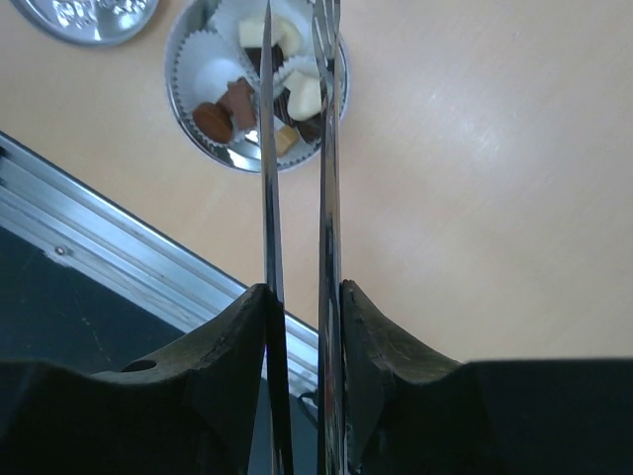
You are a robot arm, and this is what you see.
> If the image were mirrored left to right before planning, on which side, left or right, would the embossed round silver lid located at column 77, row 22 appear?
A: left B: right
B
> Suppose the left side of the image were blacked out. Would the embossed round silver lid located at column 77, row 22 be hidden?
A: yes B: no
A
